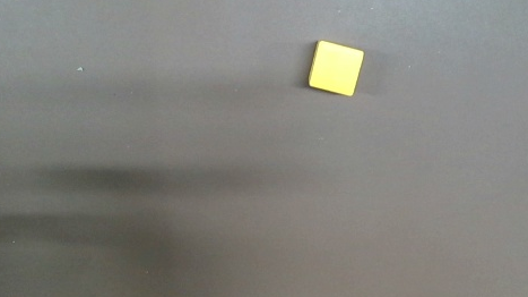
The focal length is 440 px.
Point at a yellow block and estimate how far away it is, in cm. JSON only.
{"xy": [337, 62], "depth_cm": 47.5}
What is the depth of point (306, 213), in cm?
57.6
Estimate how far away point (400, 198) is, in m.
0.572
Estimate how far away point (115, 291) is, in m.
0.605
